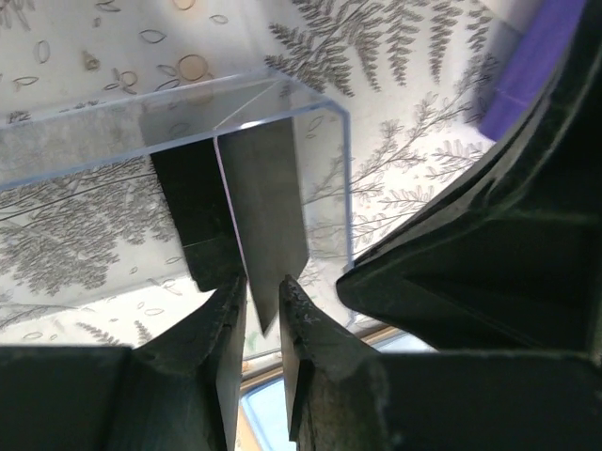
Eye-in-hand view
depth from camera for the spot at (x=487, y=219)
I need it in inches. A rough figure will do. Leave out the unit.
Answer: 4
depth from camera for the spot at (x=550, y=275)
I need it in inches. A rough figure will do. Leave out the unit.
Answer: 4
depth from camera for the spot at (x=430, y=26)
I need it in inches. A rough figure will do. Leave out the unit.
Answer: 7
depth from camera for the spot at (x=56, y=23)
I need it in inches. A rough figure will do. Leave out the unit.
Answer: 5
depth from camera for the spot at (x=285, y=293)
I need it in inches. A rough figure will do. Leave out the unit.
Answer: 5
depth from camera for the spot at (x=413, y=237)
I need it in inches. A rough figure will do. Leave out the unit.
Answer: 5
